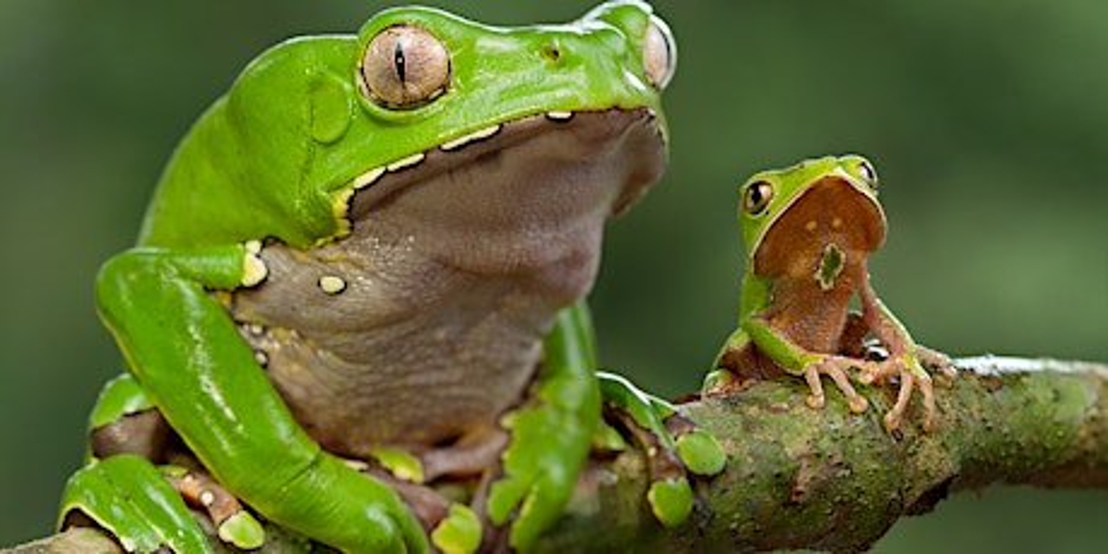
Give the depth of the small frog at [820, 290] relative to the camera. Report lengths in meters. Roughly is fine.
0.40 m

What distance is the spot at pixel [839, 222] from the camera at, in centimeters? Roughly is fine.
39 cm

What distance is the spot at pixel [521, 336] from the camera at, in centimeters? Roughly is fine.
42 cm

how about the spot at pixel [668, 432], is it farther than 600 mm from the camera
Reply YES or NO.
NO

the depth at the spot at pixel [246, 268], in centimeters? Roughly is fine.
40 cm

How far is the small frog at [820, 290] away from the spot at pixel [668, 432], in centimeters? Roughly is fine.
3 cm

